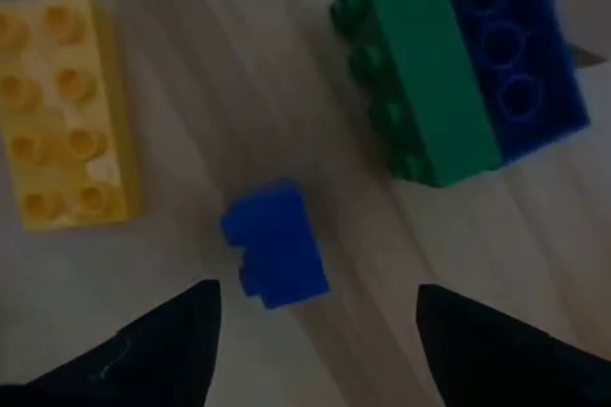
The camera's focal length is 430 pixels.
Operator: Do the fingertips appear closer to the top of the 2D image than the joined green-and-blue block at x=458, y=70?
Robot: No.
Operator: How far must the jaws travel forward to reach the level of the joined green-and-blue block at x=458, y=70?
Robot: 2.5 cm more.
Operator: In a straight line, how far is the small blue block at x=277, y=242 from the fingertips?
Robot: Roughly 2.1 cm.
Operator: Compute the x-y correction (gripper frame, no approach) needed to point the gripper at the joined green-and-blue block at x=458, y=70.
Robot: You'd move 3.6 cm right and 5.4 cm up.
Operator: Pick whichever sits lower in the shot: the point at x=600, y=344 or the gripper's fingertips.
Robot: The point at x=600, y=344 is lower in the shot.
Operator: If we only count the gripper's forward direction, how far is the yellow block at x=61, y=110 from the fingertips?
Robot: The yellow block at x=61, y=110: 3.0 cm.
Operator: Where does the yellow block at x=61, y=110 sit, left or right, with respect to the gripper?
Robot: I'm going with left.
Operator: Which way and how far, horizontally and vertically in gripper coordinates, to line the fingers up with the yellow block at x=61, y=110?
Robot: You'd move 7.4 cm left and 4.3 cm up.
